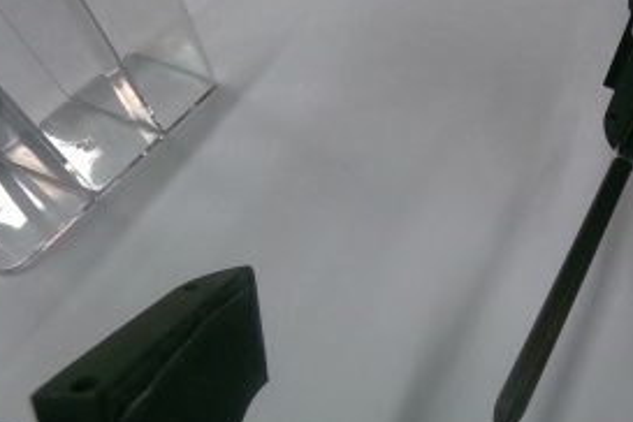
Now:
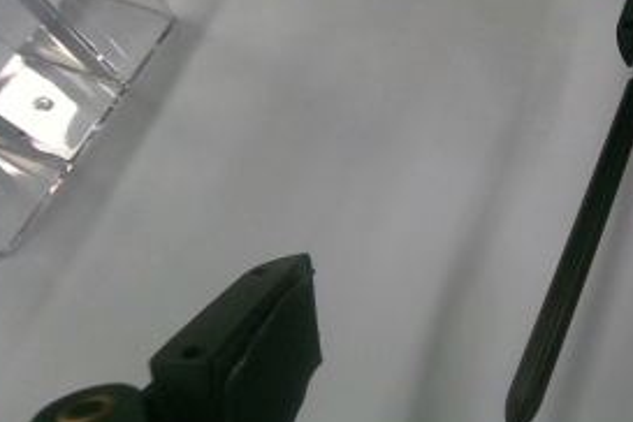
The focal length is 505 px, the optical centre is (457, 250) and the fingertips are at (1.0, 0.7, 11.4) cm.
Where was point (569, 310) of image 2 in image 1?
[553, 335]
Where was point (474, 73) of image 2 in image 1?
[484, 150]
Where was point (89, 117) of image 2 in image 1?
[123, 158]
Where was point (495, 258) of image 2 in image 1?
[492, 308]
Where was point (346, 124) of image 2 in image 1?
[361, 184]
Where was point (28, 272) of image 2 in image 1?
[37, 289]
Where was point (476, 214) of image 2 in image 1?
[477, 268]
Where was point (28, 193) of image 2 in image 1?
[51, 219]
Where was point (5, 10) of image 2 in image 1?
[73, 60]
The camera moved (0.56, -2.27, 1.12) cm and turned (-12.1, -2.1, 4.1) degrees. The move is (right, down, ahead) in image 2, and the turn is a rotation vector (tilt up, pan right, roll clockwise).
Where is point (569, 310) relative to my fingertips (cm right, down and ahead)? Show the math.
In image 1: (553, 335)
Lens distortion: small
With the camera's turn undone = (553, 335) rotated by (12.1, 2.1, -4.1) degrees = (573, 220)
Disparity in y = 220 - 310 = -90 px
Pixels from centre = 220 - 250 = -30 px
Depth = (focal length · move down - pixels from centre · move ahead) / disparity = (505 · (-2.27) - (-30) · 1.12) / (-90) = (-1146.35 - (-33.6)) / (-90) = -1112.75 / (-90) = 12.4 cm
Right of the camera = (x - centre x) · depth / focal length = (569 - 457) · 12.4 / 505 = 2.8 cm
Down from the camera = (y - centre y) · depth / focal length = (310 - 250) · 12.4 / 505 = 1.5 cm
From the fingertips = (right, down, depth) - fingertips = (2.8, 1.5, 12.4) - (1.0, 0.7, 11.4) = (1.8, 0.8, 1.0) cm
If I closed now, would that point be between the fingertips? maybe
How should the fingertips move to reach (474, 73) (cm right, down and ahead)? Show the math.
In image 1: (484, 150)
Lens distortion: small
With the camera's turn undone = (484, 150) rotated by (12.1, 2.1, -4.1) degrees = (493, 30)
Disparity in y = 30 - 73 = -43 px
Pixels from centre = 30 - 250 = -220 px
Depth = (focal length · move down - pixels from centre · move ahead) / disparity = (505 · (-2.27) - (-220) · 1.12) / (-43) = (-1146.35 - (-246.4)) / (-43) = -899.95 / (-43) = 20.9 cm
Right of the camera = (x - centre x) · depth / focal length = (474 - 457) · 20.9 / 505 = 0.7 cm
Down from the camera = (y - centre y) · depth / focal length = (73 - 250) · 20.9 / 505 = -7.3 cm
From the fingertips = (right, down, depth) - fingertips = (0.7, -7.3, 20.9) - (1.0, 0.7, 11.4) = (-0.3, -8.0, 9.5) cm
If I closed now, would that point be between the fingertips? no
